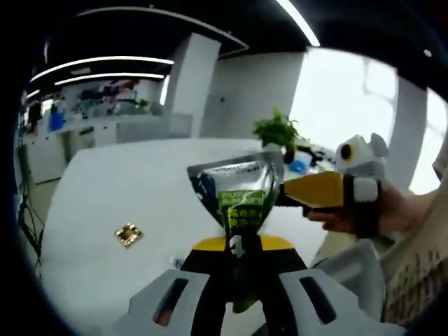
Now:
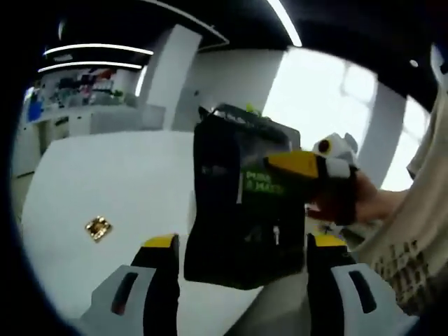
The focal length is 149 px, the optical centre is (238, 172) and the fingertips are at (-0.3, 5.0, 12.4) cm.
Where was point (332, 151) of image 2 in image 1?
[354, 158]
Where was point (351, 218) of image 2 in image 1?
[375, 232]
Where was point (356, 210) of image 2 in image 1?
[380, 224]
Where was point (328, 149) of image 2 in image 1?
[350, 156]
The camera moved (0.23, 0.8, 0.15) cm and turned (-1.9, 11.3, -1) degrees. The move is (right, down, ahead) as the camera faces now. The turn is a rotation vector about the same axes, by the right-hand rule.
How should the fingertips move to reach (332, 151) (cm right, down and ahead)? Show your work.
In image 1: (354, 158)
Lens distortion: too large to triangulate
Estimated depth ≈ 18.9 cm
Right of the camera ≈ 14.1 cm
Down from the camera ≈ -3.1 cm
From the fingertips = (right, down, depth) − fingertips = (14.1, -3.1, 18.9) − (-0.3, 5.0, 12.4) = (14.4, -8.1, 6.5) cm
Would the fingertips close on that exact spot? no
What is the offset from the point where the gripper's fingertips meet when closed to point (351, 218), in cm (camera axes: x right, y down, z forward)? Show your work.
In image 1: (375, 232)
Lens distortion: too large to triangulate
Estimated depth ≈ 17.2 cm
Right of the camera ≈ 17.4 cm
Down from the camera ≈ 7.2 cm
From the fingertips = (right, down, depth) − fingertips = (17.4, 7.2, 17.2) − (-0.3, 5.0, 12.4) = (17.7, 2.2, 4.8) cm
Would the fingertips close on that exact spot? no
